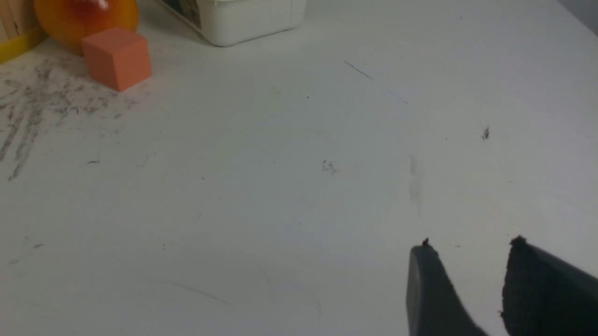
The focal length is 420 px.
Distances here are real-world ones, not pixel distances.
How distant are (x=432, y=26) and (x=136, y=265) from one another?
1.416ft

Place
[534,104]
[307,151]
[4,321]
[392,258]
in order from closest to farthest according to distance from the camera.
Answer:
[4,321]
[392,258]
[307,151]
[534,104]

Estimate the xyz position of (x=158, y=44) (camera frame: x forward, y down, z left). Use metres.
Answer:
(0.414, -0.128, 0.145)

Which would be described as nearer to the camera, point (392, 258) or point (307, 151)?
point (392, 258)

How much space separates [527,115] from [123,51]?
348mm

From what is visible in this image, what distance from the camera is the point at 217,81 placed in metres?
0.377

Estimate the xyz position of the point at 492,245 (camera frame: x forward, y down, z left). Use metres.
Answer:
(0.274, 0.045, -0.119)

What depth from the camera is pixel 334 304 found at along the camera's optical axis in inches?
9.13

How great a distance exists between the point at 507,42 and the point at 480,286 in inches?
14.08

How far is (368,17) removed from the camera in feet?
1.680

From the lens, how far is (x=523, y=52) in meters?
0.481

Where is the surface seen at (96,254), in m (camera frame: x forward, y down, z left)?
(0.238, 0.044, 0.118)

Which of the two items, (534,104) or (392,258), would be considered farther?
(534,104)

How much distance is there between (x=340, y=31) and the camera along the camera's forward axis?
1.558ft

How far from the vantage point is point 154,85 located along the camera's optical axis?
362 millimetres

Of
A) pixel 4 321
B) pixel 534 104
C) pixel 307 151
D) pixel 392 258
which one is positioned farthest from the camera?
pixel 534 104

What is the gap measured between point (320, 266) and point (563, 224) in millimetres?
175

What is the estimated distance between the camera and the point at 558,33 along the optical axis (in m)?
0.532

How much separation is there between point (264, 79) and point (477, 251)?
9.17 inches

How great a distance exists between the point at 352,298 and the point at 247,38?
0.286 metres

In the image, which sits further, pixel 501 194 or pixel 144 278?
pixel 501 194

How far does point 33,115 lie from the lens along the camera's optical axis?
31.8cm

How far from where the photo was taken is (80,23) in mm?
336
